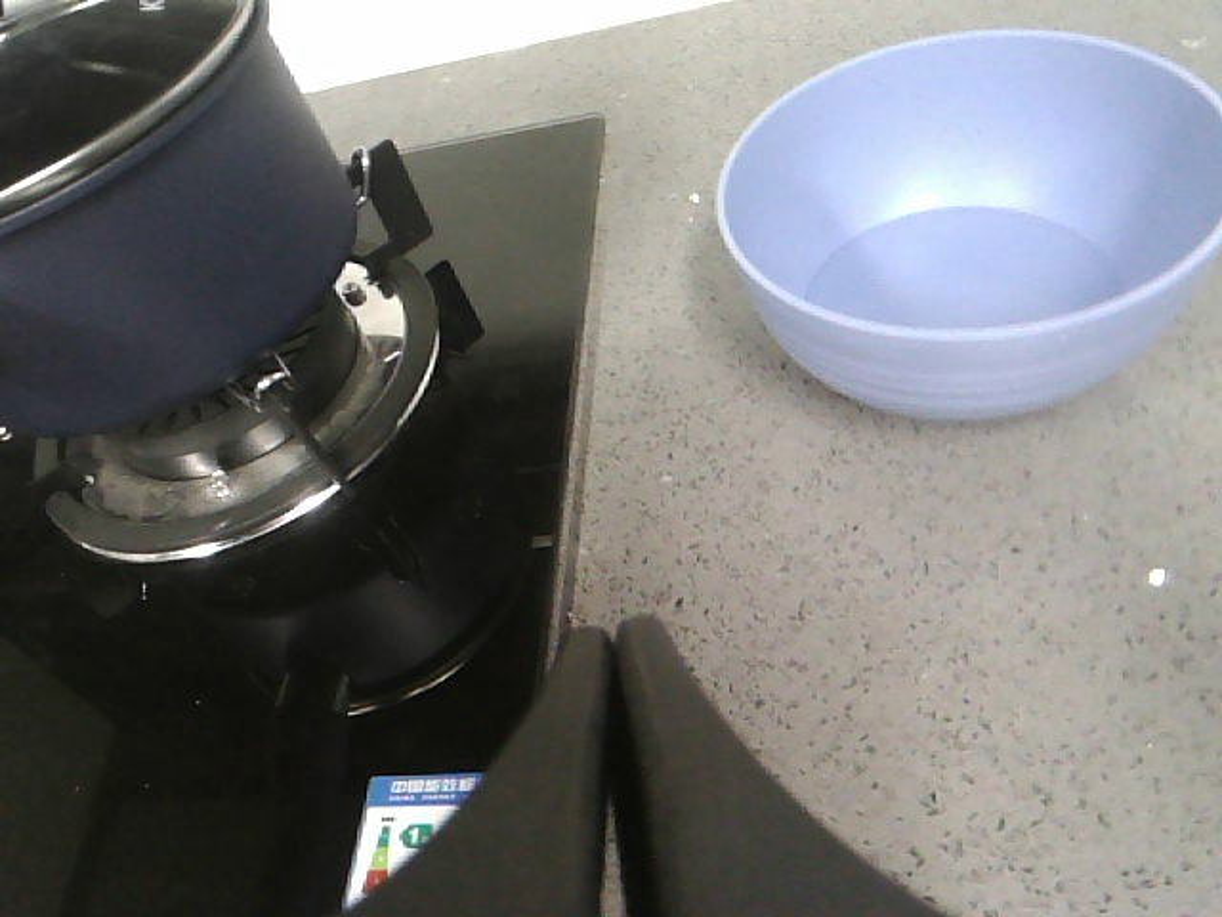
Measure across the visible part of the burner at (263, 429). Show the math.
True span ≈ 16.1 cm
Endpoints: (81, 544), (437, 320)
Span in pixels = √((437 − 81)² + (544 − 320)²) = 421 px
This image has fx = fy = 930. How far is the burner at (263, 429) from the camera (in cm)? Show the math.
Depth = focal length × true span ÷ span in pixels = 930 × 16.1 ÷ 421 = 35.6 cm
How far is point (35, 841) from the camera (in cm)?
28.6
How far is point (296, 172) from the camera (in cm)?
31.2
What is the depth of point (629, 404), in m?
0.36
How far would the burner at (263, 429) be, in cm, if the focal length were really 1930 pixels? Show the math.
Depth = focal length × true span ÷ span in pixels = 1930 × 16.1 ÷ 421 = 73.8 cm
